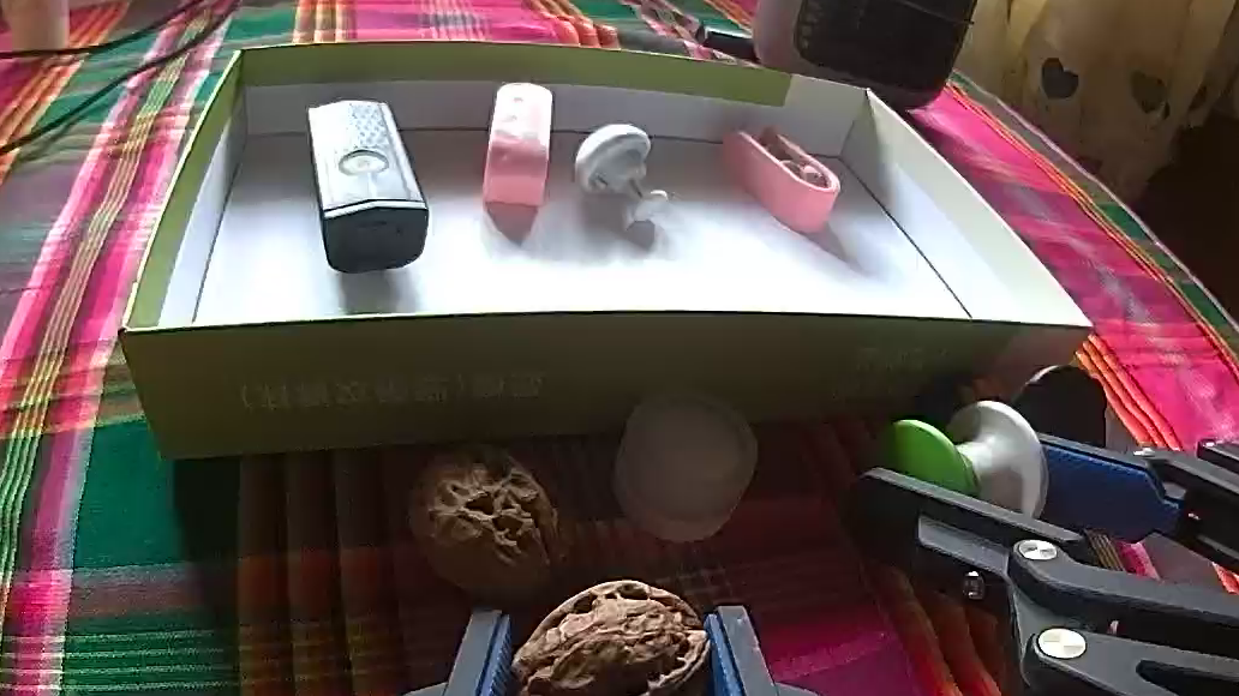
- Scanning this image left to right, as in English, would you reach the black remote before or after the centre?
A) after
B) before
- B
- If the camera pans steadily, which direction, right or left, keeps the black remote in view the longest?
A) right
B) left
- B
